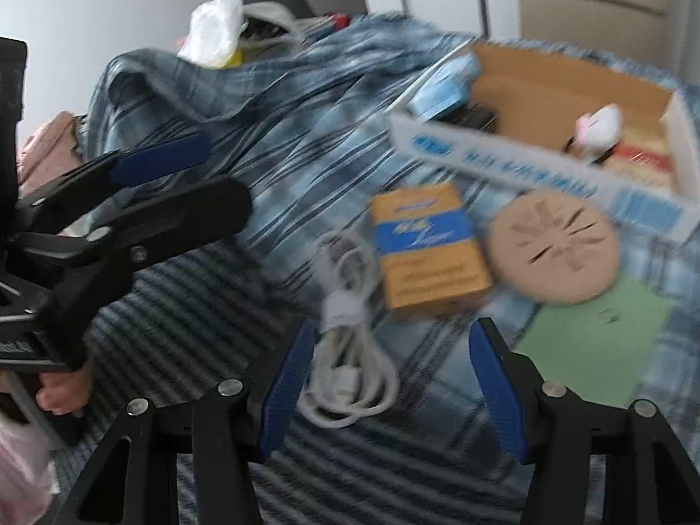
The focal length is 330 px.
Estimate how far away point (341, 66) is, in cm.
38.5
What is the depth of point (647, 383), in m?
0.12
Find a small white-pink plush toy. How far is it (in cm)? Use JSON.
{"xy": [600, 126], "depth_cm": 19.0}
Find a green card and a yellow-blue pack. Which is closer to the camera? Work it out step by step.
Green card: at (600, 336), depth ≈ 14.4 cm
Yellow-blue pack: at (427, 248), depth ≈ 18.5 cm
Compare the depths: 14.4 < 18.5
Closer to the camera: green card
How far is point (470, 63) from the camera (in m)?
0.25
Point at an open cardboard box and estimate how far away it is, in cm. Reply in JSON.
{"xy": [655, 209], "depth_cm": 16.2}
